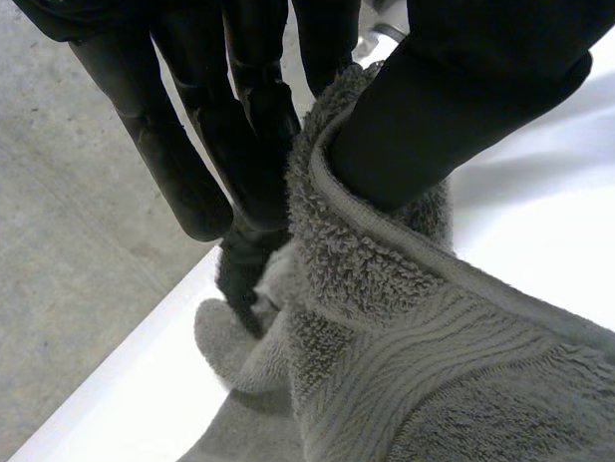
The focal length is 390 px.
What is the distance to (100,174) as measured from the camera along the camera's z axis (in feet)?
2.567

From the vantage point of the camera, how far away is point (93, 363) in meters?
0.754

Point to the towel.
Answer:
[410, 371]

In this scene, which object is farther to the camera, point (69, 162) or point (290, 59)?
point (290, 59)

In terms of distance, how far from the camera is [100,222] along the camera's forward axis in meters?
0.777

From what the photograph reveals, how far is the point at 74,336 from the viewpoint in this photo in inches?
29.09

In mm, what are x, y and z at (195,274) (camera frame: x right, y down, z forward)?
(-237, 93, 832)

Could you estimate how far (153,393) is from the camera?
562 millimetres

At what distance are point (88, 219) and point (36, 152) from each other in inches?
5.84

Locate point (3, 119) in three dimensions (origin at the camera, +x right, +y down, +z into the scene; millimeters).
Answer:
(-542, -199, 698)

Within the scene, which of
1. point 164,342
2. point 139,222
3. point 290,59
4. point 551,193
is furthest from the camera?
point 290,59

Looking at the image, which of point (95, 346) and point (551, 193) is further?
point (95, 346)

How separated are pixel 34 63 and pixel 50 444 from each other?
67.3cm

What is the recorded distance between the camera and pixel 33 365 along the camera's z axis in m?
0.700

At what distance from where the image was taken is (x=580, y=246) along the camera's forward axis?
1.280 ft

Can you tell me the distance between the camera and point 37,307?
709 mm

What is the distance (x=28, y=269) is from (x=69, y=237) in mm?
86

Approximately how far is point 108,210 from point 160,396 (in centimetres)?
41.5
